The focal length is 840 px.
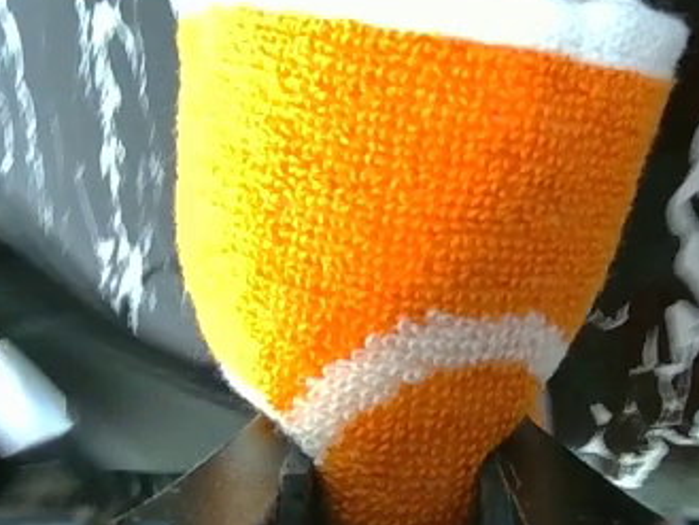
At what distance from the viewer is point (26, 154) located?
20.18 inches

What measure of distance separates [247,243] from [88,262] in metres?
0.391

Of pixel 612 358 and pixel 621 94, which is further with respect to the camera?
pixel 612 358

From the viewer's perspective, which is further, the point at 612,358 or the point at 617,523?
the point at 612,358

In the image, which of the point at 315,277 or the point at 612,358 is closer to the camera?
the point at 315,277

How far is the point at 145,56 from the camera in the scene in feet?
1.102

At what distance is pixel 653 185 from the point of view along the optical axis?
158 mm

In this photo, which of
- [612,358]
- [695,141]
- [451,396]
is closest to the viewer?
[451,396]

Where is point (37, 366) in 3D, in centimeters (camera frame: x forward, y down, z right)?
(20.4, 2.5, -7.4)

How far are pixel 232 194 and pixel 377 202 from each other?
18mm

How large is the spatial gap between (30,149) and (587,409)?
0.409 m

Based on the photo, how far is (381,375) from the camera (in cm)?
9.4

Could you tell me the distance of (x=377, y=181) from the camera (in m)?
0.088

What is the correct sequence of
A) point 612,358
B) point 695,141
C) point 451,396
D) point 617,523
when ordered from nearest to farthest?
point 617,523
point 451,396
point 695,141
point 612,358

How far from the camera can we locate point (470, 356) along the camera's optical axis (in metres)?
0.095

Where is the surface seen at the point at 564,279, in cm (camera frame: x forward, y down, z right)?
(9.6, 0.2, 2.5)

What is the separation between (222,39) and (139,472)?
0.506ft

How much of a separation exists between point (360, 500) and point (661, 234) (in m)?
0.090

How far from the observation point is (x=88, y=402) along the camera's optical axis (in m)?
0.206

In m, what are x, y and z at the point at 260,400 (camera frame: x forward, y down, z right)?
(0.102, 0.017, -0.011)

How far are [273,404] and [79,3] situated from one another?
329 mm

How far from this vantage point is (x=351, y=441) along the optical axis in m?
0.098

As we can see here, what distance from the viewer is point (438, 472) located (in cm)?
10.0
